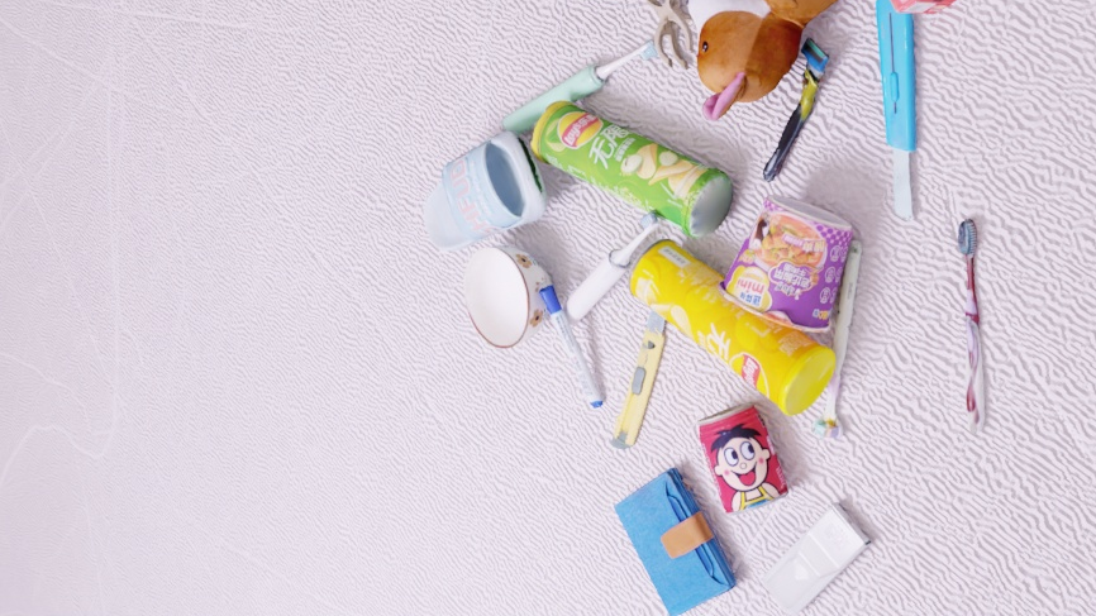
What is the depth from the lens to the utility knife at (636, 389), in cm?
122.5
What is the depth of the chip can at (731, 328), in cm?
110.5
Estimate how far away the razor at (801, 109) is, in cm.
108.4
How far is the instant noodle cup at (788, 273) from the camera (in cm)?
105.5
